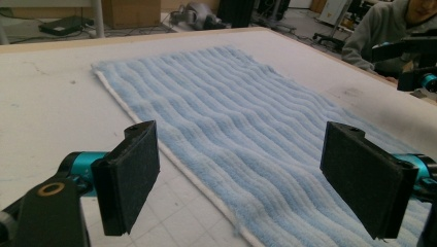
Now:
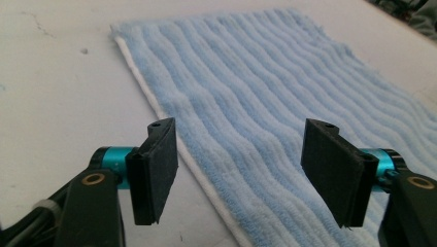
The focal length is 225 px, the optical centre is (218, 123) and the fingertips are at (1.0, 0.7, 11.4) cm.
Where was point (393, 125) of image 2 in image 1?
[300, 109]
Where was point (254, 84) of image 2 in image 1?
[198, 93]
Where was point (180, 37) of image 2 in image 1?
[143, 68]
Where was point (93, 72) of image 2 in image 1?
[80, 93]
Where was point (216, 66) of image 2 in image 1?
[170, 84]
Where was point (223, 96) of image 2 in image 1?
[175, 100]
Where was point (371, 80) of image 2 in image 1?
[287, 85]
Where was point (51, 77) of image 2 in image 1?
[50, 98]
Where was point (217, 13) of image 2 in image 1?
[171, 53]
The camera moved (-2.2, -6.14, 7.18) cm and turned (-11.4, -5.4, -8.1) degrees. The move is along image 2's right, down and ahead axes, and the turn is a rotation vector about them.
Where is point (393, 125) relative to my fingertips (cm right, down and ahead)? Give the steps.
Match in image 1: (300, 109)
Lens distortion: small
Corrected for the turn = (300, 109) rotated by (11.4, 5.4, 8.1) degrees = (332, 76)
Shift in x = 332 − 393 = -61 px
Pixels from centre = 332 − 218 = 114 px
Depth = (focal length × move right − pixels from centre × move ahead) ÷ shift = (225 × (-2.2) − 114 × 7.18) ÷ (-61) = (-495 − 818.52) ÷ (-61) = -1313.52 ÷ (-61) = 21.5 cm
Right of the camera ≈ 16.9 cm
Down from the camera ≈ 0.1 cm
Offset = (right, down, depth) − fingertips = (16.9, 0.1, 21.5) − (1.0, 0.7, 11.4) = (15.9, -0.6, 10.1) cm
Would the fingertips close on that exact spot? no
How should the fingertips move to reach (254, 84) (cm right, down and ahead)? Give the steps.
Match in image 1: (198, 93)
Lens distortion: small
Corrected for the turn = (198, 93) rotated by (11.4, 5.4, 8.1) degrees = (227, 45)
Shift in y = 45 − 84 = -39 px
Pixels from centre = 45 − 123 = -78 px
Depth = (focal length × move down − pixels from centre × move ahead) ÷ shift = (225 × (-6.14) − (-78) × 7.18) ÷ (-39) = (-1381.5 − (-560.04)) ÷ (-39) = -821.46 ÷ (-39) = 21.1 cm
Right of the camera = (x − centre x) × depth ÷ focal length = (254 − 218) × 21.1 ÷ 225 = 3.4 cm
Down from the camera = (y − centre y) × depth ÷ focal length = (84 − 123) × 21.1 ÷ 225 = -3.7 cm
Offset = (right, down, depth) − fingertips = (3.4, -3.7, 21.1) − (1.0, 0.7, 11.4) = (2.4, -4.4, 9.7) cm
Would the fingertips close on that exact spot? no
